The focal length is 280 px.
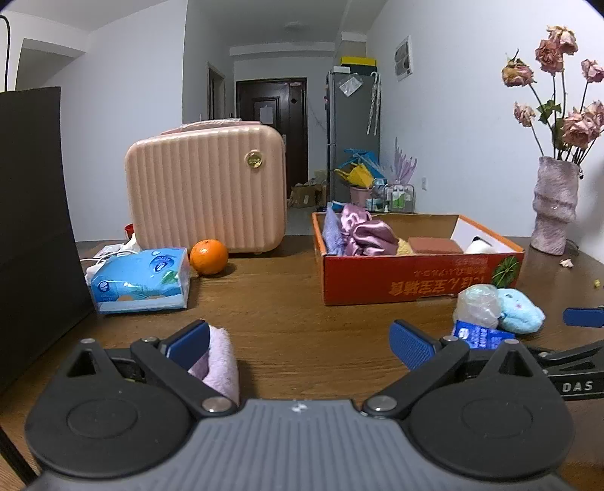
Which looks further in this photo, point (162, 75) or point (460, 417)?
point (162, 75)

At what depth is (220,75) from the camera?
3292 mm

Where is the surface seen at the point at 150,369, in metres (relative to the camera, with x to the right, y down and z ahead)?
(-0.045, 0.035, 0.071)

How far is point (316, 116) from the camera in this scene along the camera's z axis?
4334 mm

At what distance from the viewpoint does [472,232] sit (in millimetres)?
492

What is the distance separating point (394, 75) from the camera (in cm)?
212.2

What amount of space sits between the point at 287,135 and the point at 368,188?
252.1cm

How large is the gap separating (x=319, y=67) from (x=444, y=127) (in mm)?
3481

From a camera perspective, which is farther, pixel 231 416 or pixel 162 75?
pixel 162 75

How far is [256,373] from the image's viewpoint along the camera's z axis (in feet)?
0.823

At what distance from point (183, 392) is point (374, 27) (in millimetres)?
3684

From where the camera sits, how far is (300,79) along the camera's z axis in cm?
406.3

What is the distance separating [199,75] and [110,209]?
5.876 ft

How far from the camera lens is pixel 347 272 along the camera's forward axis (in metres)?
0.341

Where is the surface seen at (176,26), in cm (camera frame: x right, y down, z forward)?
(-123.4, -224.0, 190.8)

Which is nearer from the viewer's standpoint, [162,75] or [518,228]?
[518,228]

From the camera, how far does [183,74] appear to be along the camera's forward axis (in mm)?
2145
